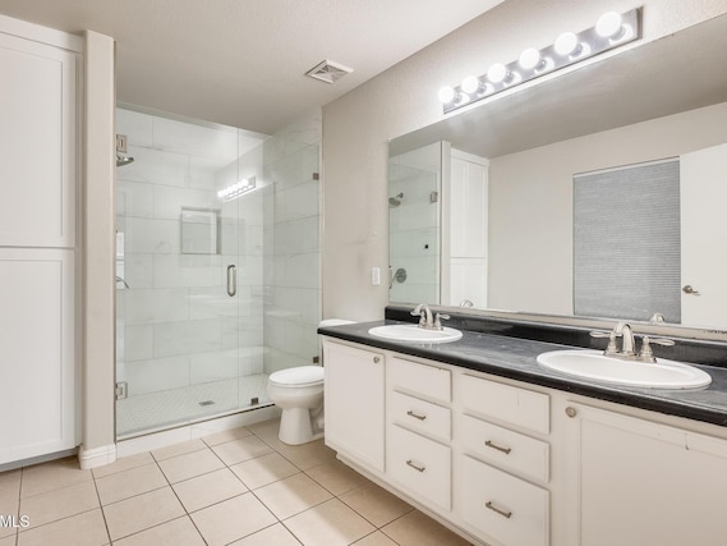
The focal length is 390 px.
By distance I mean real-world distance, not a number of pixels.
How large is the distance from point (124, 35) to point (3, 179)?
1002mm

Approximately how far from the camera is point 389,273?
258 centimetres

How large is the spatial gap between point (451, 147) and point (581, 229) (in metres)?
0.83

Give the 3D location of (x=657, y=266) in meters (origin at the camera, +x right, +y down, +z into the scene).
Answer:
(1.08, -0.02, 1.50)

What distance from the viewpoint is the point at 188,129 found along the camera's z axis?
10.4 feet

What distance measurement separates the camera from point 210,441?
8.38 feet

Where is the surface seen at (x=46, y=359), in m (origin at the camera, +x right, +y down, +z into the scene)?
(-1.73, 0.47, 2.07)

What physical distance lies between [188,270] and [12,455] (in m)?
1.70

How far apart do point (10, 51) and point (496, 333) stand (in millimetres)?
2866

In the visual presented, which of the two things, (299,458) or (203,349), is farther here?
(203,349)

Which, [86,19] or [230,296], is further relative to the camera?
[230,296]

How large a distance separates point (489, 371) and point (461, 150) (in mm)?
1256

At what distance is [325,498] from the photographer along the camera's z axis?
193cm

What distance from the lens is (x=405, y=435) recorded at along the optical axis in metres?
1.74

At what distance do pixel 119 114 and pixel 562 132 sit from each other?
2848 mm

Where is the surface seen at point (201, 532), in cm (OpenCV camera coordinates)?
(-70, 111, 165)

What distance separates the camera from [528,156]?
1.89 m

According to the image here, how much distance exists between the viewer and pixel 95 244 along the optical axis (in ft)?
7.03

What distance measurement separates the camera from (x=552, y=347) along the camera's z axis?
169 centimetres

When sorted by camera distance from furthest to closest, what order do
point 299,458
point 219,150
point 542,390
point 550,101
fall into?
point 219,150 > point 299,458 > point 550,101 > point 542,390

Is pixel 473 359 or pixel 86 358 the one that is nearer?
pixel 473 359

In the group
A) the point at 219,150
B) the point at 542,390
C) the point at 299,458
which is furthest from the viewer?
the point at 219,150

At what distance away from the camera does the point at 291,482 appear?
2.06 meters
